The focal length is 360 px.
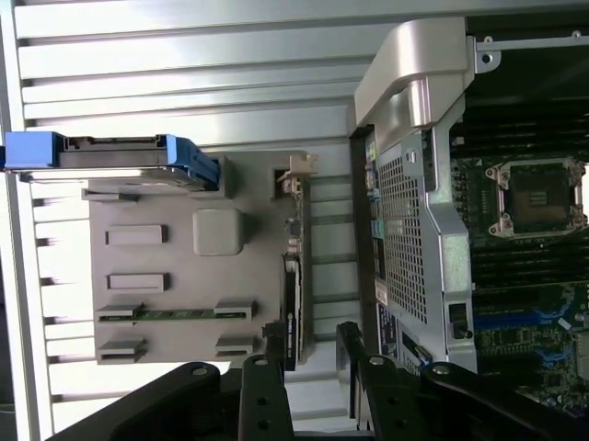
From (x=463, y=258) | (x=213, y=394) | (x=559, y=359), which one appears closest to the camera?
(x=213, y=394)

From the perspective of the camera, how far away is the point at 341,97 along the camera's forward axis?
363 millimetres

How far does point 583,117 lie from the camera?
1.139 ft

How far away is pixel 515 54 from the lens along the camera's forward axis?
8.10 inches

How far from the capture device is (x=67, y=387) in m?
0.367

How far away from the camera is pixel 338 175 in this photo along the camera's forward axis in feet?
1.195

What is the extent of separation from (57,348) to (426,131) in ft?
1.306

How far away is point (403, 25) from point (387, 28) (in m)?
0.186

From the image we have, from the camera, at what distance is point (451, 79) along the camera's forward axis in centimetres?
19.8

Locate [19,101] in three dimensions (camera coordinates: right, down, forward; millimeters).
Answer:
(-275, -124, 360)

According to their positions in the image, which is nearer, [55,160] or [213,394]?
[213,394]

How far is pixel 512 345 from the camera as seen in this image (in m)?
0.353

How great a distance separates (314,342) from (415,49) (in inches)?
11.03

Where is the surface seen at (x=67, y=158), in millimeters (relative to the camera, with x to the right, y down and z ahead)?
(-130, -38, 207)

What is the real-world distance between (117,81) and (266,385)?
37.0 cm

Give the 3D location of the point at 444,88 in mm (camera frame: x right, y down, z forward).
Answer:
(84, -76, 199)

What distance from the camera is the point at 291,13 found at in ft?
1.182

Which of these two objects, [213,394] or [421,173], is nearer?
[213,394]

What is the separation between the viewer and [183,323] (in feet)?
1.175

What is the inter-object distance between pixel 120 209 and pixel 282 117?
0.184 metres

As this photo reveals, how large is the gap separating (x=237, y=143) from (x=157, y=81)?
10.3 centimetres

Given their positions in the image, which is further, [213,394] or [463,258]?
[463,258]

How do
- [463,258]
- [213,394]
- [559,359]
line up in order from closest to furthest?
1. [213,394]
2. [463,258]
3. [559,359]
